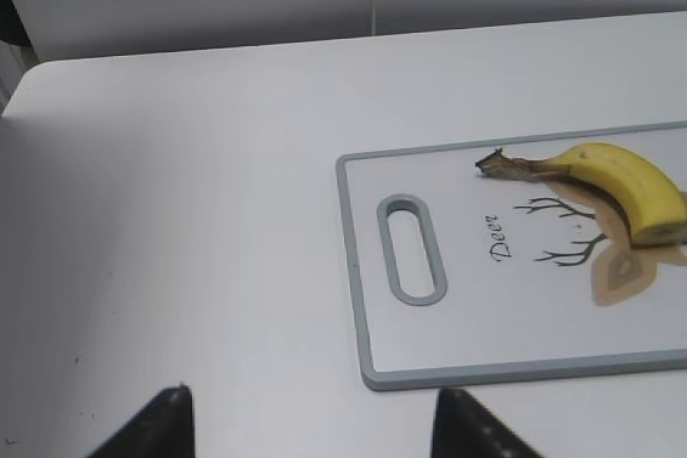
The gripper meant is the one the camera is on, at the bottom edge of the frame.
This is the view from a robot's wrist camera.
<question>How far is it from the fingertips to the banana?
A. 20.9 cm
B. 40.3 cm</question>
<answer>B</answer>
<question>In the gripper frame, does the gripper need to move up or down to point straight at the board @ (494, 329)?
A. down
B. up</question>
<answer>A</answer>
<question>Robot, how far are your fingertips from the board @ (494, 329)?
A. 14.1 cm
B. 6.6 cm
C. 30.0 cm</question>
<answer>C</answer>
